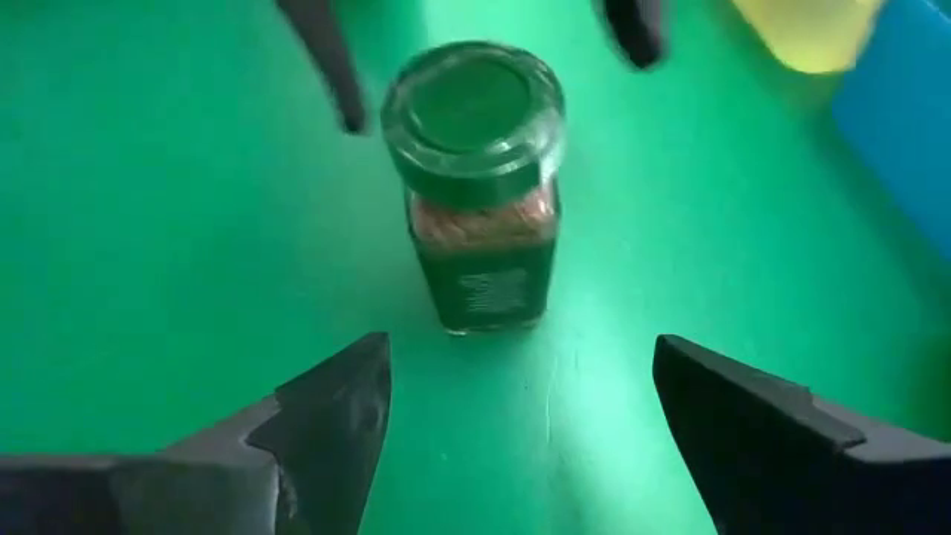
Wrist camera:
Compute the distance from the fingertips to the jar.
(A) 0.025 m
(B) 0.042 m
(B) 0.042 m
